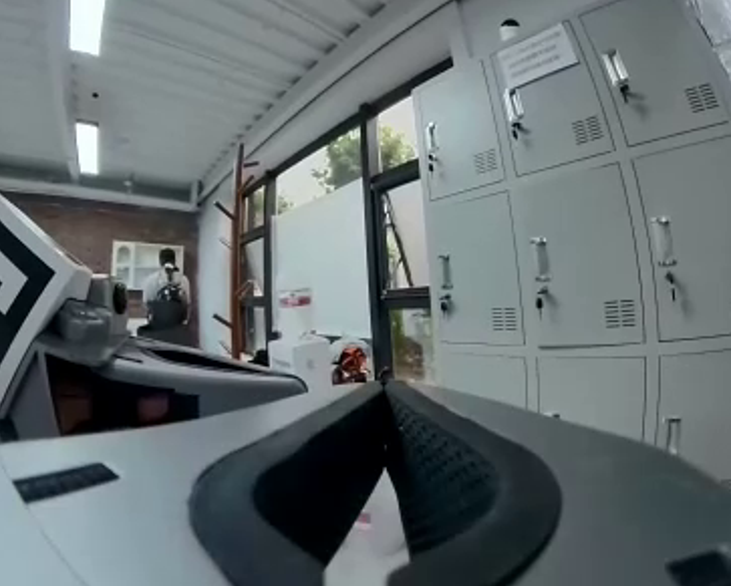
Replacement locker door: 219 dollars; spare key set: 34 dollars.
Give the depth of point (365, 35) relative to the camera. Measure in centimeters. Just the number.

154

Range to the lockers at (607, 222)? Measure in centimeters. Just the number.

56

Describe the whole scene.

This is an indoor room with a pale ribbed ceiling and bright ceiling lights, with grey metal lockers on the right. Dark-framed windows and a wooden coat stand are further back, and a person stands near a brown wall in the background. Dark gripper fingers are visible at the bottom of the view.

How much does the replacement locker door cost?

The replacement locker door costs 219 dollars.

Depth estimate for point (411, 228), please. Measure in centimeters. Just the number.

200

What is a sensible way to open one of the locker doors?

Turn its key, then pull the handle gently.

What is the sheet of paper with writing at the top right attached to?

A grey locker door

